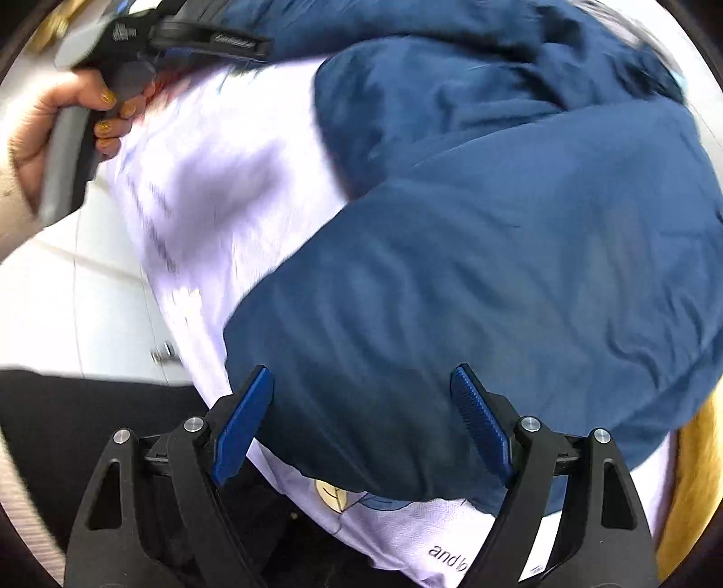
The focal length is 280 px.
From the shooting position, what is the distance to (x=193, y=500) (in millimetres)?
41

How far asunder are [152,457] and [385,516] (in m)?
0.199

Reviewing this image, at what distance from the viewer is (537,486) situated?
0.044m

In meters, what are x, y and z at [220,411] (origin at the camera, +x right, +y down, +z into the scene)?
(-0.046, 0.039, 0.079)

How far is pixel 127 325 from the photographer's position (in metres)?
0.601

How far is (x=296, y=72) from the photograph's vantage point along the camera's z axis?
28.1 cm

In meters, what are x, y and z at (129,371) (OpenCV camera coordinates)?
(-0.614, 0.207, 0.534)

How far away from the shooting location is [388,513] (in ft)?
0.576

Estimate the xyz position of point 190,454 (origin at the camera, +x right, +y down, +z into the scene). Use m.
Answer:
(-0.046, 0.043, 0.055)

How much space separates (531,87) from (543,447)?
12.02 inches

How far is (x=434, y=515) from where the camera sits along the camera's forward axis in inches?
6.86

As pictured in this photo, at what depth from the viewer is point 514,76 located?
18.4cm

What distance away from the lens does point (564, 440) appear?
61 mm

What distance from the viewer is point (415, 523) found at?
0.173 meters

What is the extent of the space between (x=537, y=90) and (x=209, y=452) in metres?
0.353
